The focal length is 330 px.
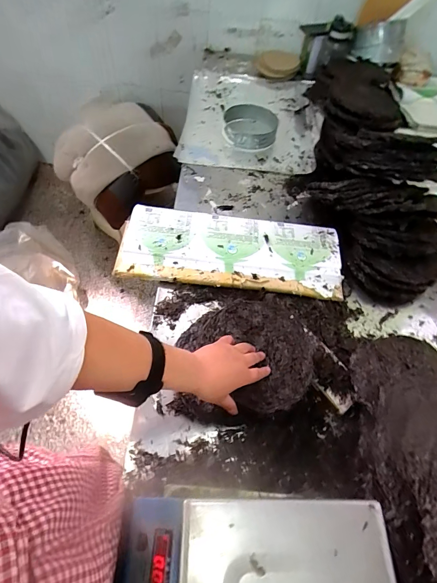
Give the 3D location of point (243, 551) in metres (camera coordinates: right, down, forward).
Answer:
(0.027, 0.275, 0.354)

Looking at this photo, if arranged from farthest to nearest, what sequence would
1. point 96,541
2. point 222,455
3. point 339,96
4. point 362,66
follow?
point 362,66, point 339,96, point 222,455, point 96,541

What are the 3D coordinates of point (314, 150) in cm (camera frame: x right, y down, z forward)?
(28.3, -41.6, 98.5)

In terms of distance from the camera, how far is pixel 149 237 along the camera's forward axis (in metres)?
0.764

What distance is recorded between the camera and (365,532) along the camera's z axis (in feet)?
1.218

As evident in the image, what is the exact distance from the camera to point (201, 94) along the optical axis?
121.6 centimetres

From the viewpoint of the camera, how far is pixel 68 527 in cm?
34.3

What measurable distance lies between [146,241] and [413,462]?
0.622m

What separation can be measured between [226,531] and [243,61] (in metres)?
1.553

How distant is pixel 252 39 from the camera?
135.2cm

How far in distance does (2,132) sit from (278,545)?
2.056 meters

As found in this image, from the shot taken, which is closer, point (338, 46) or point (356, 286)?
point (356, 286)

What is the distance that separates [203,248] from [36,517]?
0.561m

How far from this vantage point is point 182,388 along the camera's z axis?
434mm

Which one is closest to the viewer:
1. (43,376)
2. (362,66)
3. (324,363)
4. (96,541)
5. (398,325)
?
(43,376)

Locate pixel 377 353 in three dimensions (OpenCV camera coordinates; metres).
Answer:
(0.299, 0.116, 0.626)

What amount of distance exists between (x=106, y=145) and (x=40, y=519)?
1264mm

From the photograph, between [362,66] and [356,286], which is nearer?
[356,286]

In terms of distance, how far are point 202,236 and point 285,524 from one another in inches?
22.44

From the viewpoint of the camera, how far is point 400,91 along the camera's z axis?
4.146 ft

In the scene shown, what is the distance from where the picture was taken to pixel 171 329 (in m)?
0.691

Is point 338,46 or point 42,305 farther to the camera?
point 338,46

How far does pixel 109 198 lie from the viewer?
4.122 feet
